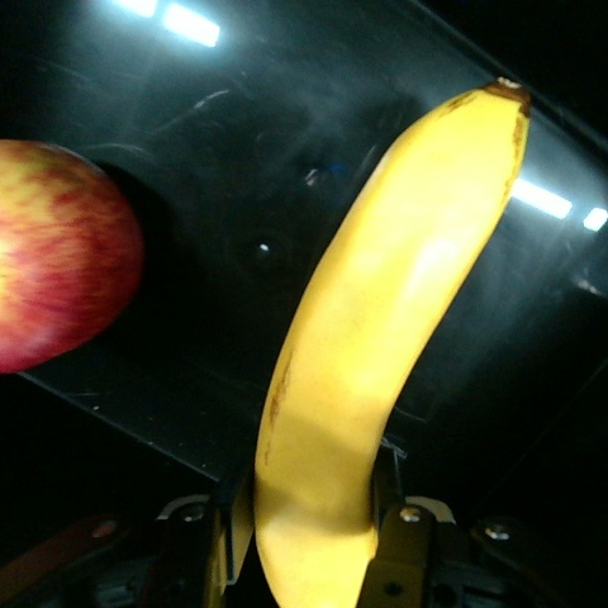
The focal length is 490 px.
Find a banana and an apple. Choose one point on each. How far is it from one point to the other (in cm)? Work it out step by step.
Banana: at (366, 356), depth: about 13.0 cm
Apple: at (24, 252), depth: about 13.8 cm
Difference across the image: about 10.1 cm
Depth difference = 13.8 - 13.0 = 0.8 cm
Total distance = sqrt(difference across the image^2 + depth difference^2) = sqrt(10.1^2 + 0.8^2) = 10.1 cm
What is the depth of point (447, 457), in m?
0.23
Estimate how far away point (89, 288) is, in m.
0.15
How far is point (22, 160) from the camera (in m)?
0.14
